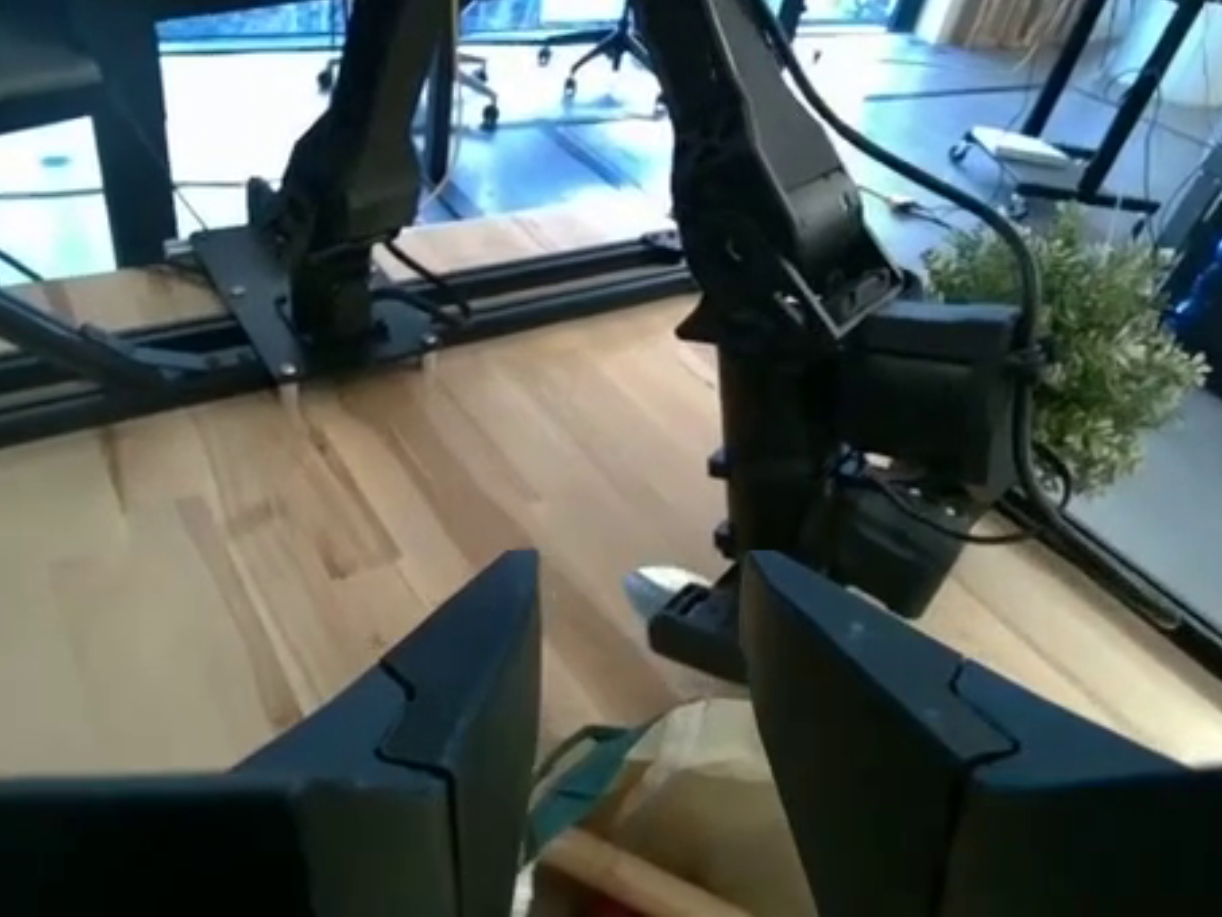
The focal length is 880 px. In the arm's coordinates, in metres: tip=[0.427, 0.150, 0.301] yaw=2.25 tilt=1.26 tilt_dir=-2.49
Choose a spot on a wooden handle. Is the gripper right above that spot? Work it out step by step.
Wooden handle: pixel (600, 864)
Where the gripper would land: below the picture
Offset right in the picture ≈ 0.024 m
Offset up in the picture ≈ 0.076 m
Picture right, in the arm's axes = (cos(yaw), sin(yaw)) = (cos(2.25), sin(2.25)) = (-0.628, 0.778)
Picture up, in the arm's axes = (-sin(yaw), cos(yaw)) = (-0.778, -0.628)
Move = offset right * picture right + offset up * picture up = 0.024 * (-0.628, 0.778) + 0.076 * (-0.778, -0.628) = (-0.074, -0.029) m
New position = tip + move = (0.427, 0.150) + (-0.074, -0.029) = (0.353, 0.121) m
Distance to move = sqrt((-0.074)^2 + (-0.029)^2) = 0.079 m
Lined up (within 0.02 m)? 0.079 >= 0.02, so no
